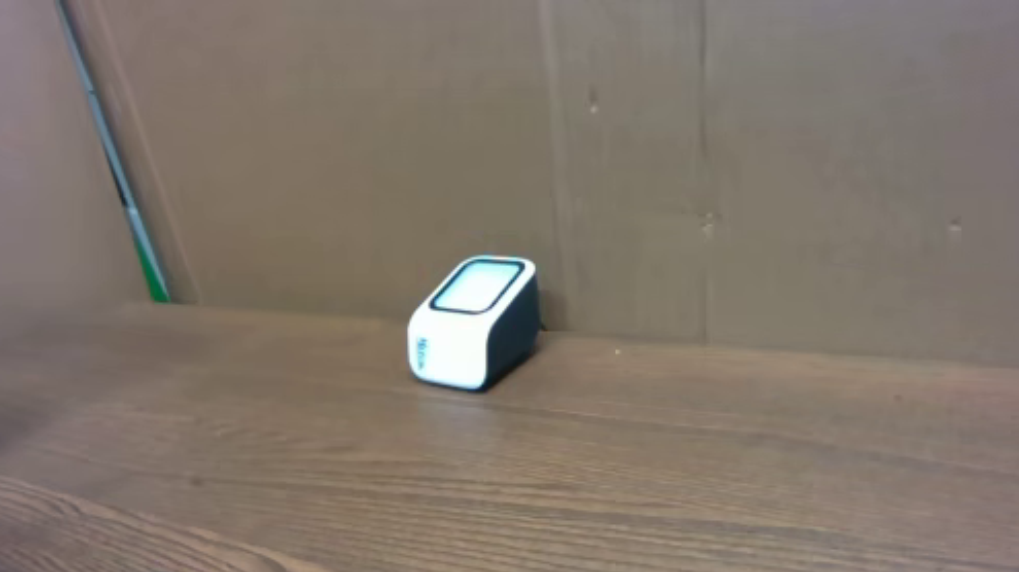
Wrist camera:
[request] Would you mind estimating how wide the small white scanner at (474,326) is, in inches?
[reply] 4.7 inches
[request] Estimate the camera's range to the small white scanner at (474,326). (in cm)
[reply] 58.2 centimeters
